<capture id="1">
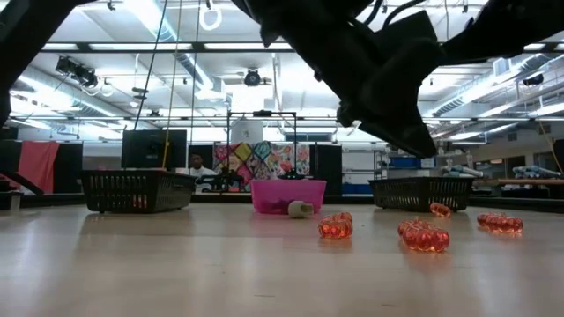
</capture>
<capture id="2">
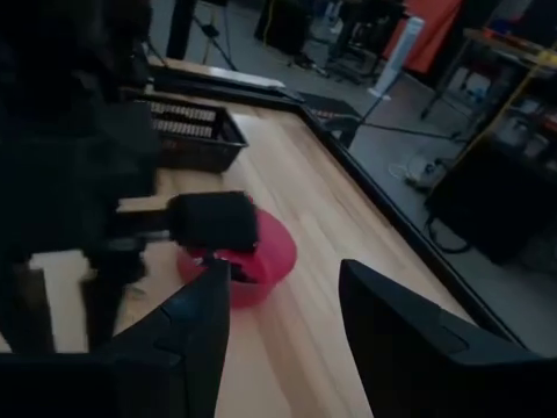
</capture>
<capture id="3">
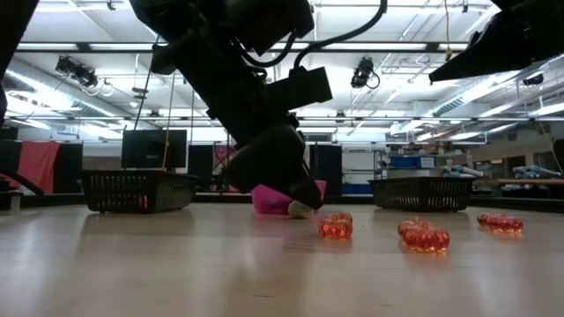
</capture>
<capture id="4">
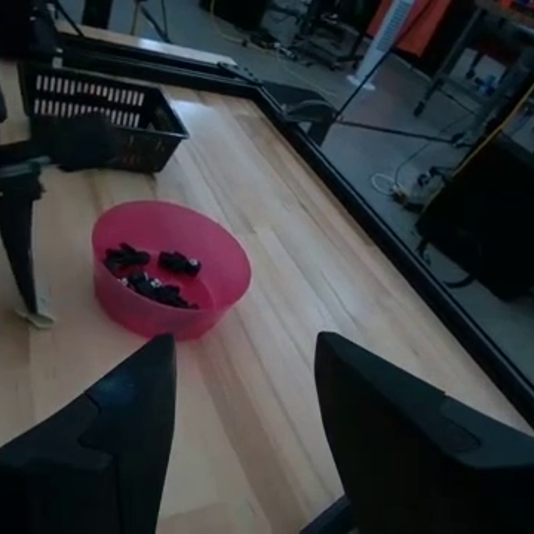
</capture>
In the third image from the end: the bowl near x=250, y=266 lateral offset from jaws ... left 9mm
